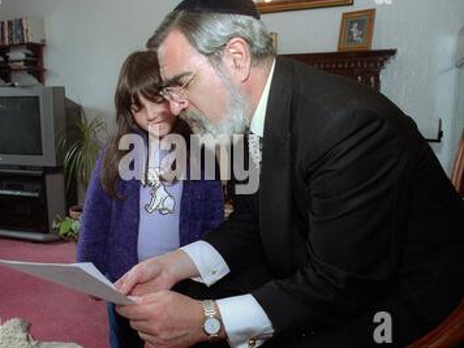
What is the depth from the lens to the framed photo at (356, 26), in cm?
242.2
